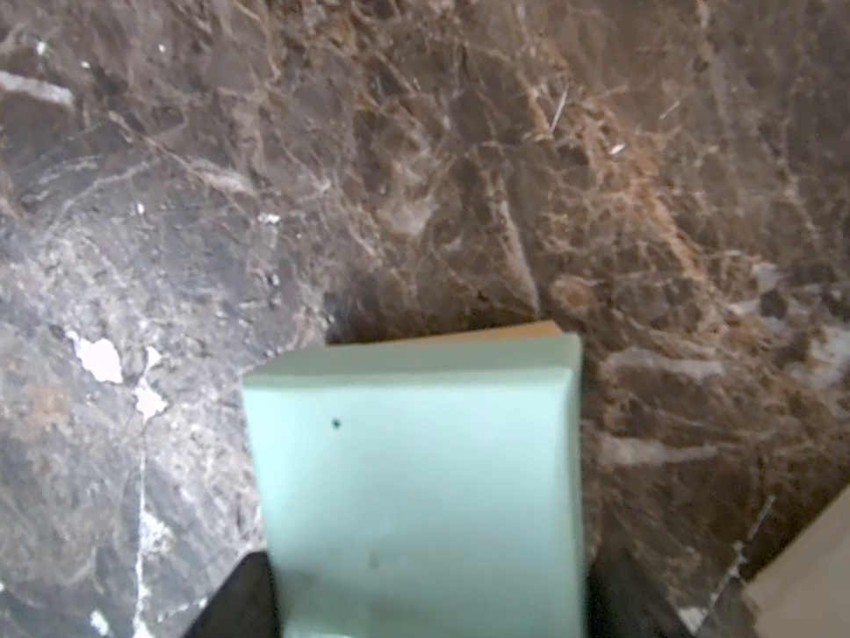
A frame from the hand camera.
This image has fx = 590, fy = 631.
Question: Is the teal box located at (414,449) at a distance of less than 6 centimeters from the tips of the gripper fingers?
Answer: Yes.

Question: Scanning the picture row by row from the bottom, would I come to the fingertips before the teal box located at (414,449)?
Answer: Yes.

